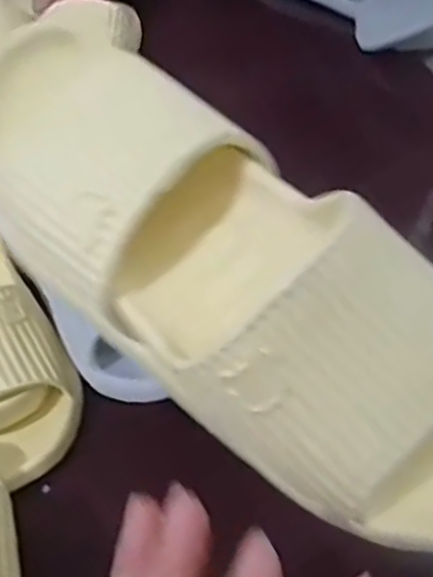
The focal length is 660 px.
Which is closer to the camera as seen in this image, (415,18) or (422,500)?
(422,500)

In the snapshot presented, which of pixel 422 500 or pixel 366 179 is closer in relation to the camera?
pixel 422 500

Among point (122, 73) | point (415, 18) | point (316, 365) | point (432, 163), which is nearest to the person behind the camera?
point (316, 365)

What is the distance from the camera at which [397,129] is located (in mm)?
713

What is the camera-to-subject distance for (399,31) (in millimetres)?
783

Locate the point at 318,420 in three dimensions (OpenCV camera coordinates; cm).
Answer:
(3.7, 4.8, 23.5)

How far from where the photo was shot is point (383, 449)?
0.767ft

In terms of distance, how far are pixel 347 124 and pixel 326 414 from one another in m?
0.563

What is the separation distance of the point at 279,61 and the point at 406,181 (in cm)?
24.0

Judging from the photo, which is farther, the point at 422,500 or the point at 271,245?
the point at 271,245

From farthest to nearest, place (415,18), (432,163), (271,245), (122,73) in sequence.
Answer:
1. (415,18)
2. (432,163)
3. (122,73)
4. (271,245)

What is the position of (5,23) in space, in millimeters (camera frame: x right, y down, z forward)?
(-208, -261, 731)

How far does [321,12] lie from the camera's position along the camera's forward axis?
83.1 centimetres

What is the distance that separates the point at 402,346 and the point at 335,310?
0.029 m

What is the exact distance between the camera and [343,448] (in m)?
0.235

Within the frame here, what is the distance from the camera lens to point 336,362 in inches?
9.11

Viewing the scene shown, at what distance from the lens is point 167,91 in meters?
0.314

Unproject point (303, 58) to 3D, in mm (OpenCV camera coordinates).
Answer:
(106, -266, 807)

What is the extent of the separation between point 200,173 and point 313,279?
3.71 inches

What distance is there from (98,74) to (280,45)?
56.0 centimetres

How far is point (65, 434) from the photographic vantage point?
445 mm

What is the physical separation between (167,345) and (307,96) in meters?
0.564

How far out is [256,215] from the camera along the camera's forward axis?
0.295m
